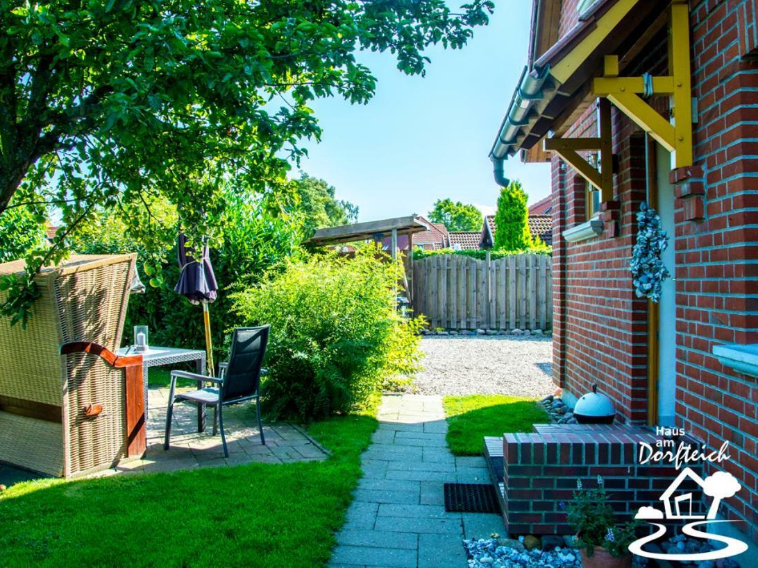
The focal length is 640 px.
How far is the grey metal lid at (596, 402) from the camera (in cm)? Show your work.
Edges: (573, 408), (614, 408)
Physical size ≈ 27.2 cm
Size in pixels = 614 − 573 = 41 px
Distance = focal length × physical size / size in pixels = 640 × 27.2 / 41 = 424.6 cm
